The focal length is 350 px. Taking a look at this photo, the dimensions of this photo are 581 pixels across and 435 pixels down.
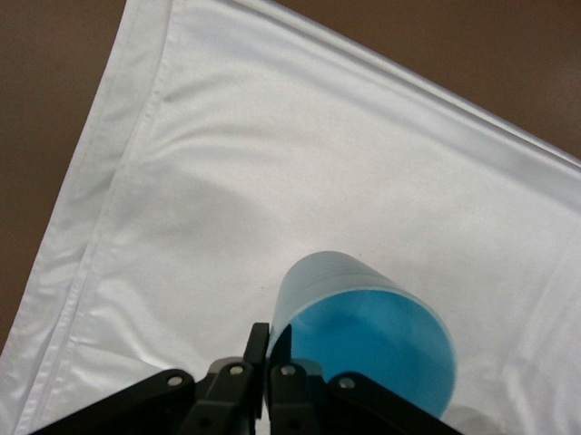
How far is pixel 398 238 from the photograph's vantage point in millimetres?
348

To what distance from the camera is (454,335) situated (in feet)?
1.211

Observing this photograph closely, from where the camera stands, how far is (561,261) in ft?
1.178

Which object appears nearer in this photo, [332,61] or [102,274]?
[332,61]

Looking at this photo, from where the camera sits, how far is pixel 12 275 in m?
0.341

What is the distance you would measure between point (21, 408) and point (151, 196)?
26.5 centimetres

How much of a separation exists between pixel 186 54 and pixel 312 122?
0.126m

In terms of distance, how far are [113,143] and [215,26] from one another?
0.457ft

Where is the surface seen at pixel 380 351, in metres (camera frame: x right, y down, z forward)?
(0.049, 0.072, 0.195)

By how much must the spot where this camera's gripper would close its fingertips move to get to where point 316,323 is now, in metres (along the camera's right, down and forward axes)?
(0.025, 0.002, 0.057)

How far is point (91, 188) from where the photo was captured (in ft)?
1.076

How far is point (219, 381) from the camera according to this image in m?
0.112

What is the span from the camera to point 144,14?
30.2 cm

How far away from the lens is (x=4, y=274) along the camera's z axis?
1.117 ft

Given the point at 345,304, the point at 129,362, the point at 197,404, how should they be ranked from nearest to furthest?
the point at 197,404 < the point at 345,304 < the point at 129,362

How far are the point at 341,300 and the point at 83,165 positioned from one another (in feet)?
0.878

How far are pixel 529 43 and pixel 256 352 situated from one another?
0.365 m

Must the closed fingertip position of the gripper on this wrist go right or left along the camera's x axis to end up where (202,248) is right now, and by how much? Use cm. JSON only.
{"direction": "left", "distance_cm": 7.8}

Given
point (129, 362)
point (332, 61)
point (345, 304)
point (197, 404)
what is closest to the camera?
point (197, 404)

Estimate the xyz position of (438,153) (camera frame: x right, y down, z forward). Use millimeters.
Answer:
(138, -65, 334)

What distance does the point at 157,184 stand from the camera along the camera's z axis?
0.329 meters

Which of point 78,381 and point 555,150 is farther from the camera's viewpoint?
point 78,381

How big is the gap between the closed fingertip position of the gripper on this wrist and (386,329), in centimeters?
7.3

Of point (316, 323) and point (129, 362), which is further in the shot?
point (129, 362)

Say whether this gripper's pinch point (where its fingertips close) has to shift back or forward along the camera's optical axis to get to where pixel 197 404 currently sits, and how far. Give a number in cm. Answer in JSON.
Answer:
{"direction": "back", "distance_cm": 7.2}

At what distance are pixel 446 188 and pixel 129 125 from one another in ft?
0.997

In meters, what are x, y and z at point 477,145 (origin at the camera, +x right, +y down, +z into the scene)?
(0.176, -0.073, 0.333)
